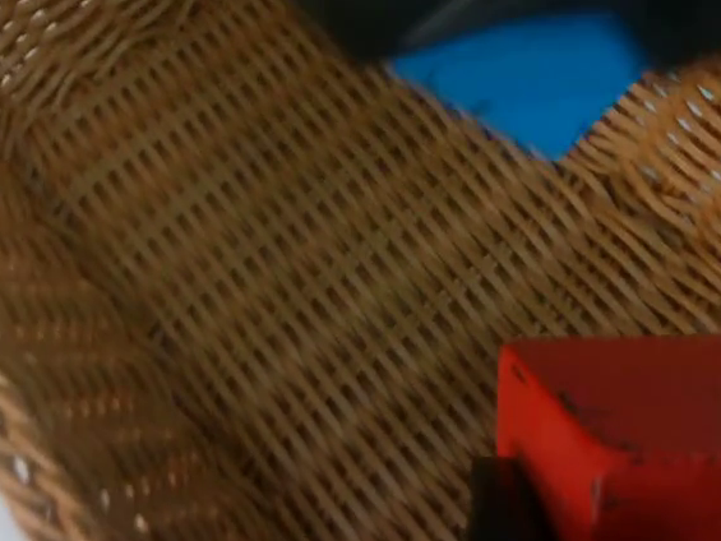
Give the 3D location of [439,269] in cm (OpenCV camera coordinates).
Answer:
(2.3, 0.0, 22.3)

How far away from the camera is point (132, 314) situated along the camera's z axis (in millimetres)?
231

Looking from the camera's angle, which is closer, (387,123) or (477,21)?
(477,21)

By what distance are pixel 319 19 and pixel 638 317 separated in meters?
0.122

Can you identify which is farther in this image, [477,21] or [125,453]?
[125,453]

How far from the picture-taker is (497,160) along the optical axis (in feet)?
0.761

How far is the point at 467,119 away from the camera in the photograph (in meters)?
0.238

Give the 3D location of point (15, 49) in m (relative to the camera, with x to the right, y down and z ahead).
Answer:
(-0.105, -0.067, 0.246)

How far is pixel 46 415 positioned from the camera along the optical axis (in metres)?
0.175

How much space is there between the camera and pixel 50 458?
16.6cm

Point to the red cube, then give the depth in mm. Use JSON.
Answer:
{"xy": [651, 457], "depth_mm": 78}

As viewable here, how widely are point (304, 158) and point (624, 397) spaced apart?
0.532ft

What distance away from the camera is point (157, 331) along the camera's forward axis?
0.747ft

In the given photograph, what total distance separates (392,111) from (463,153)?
2.6 cm

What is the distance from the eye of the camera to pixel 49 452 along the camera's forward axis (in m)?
0.167

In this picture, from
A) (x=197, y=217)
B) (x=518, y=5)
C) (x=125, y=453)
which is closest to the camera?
(x=518, y=5)

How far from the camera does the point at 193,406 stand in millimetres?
219

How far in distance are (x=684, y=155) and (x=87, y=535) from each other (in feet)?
0.553
